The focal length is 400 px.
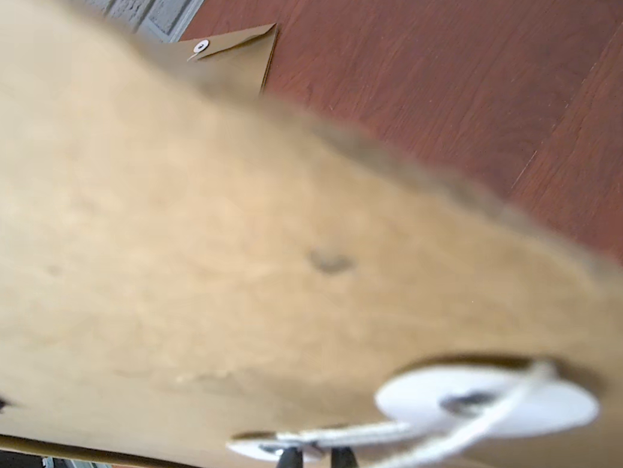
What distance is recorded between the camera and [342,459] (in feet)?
0.283

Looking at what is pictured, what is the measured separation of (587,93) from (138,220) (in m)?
0.392

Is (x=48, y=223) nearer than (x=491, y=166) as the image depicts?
Yes

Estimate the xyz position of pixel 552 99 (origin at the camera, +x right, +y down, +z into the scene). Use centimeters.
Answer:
(20.3, -10.5, 33.7)

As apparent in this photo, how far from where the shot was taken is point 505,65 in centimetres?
36.3

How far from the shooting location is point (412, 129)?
1.269 ft

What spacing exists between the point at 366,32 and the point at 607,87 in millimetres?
238

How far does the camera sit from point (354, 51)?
0.445 m

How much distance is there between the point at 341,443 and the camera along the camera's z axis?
3.33 inches

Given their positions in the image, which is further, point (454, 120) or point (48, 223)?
point (454, 120)

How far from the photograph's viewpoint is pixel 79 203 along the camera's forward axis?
3.5 centimetres

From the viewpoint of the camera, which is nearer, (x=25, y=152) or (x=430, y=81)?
(x=25, y=152)

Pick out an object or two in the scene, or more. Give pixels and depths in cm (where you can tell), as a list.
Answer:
- held file bag (76, 200): 3.5 cm
- counter (449, 15): 40.4 cm
- string (362, 434)

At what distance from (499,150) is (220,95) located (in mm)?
361

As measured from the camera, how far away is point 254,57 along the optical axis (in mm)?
509

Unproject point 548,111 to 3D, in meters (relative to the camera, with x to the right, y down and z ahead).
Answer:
(0.199, -0.096, 0.336)

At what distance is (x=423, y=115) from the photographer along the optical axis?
0.386 metres

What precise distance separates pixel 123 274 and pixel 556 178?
353 mm
